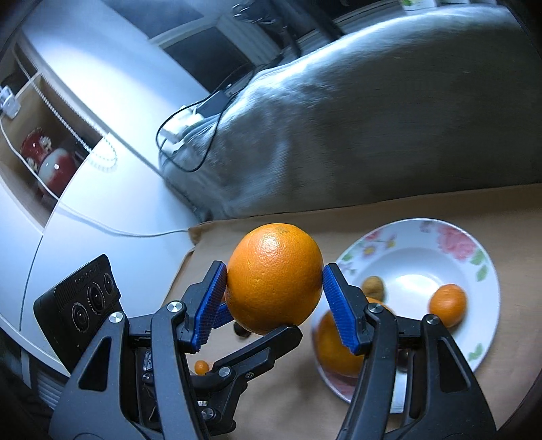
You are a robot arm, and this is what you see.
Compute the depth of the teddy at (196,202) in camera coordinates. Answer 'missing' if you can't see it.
missing

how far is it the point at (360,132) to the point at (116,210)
approximately 518 millimeters

